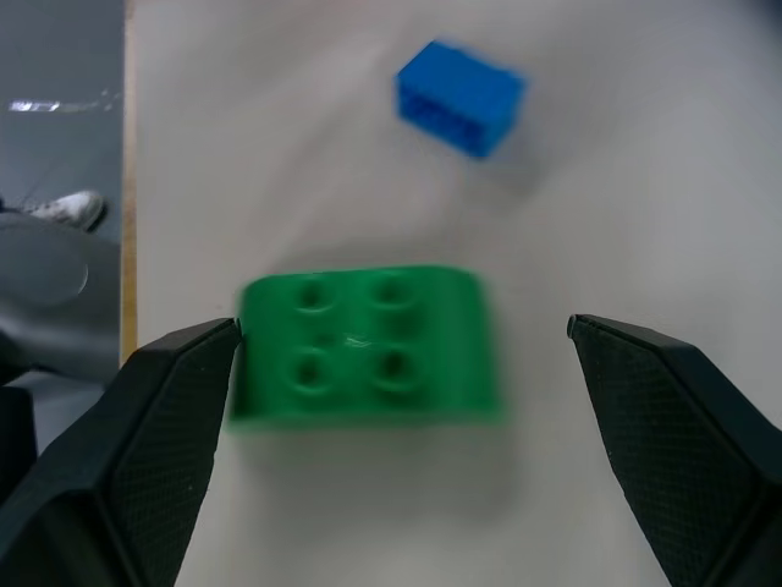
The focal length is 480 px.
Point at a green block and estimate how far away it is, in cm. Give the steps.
Location: (368, 345)
Edge pixels: (241, 349), (493, 342)
Apparent size = √((493 - 241)² + (349 - 342)²) = 252 px
Physical size ≈ 5.4 cm
Depth = focal length × physical size / apparent size = 480 × 5.4 / 252 = 10.3 cm
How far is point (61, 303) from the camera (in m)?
0.277
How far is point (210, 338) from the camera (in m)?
0.083
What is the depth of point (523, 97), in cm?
14.5
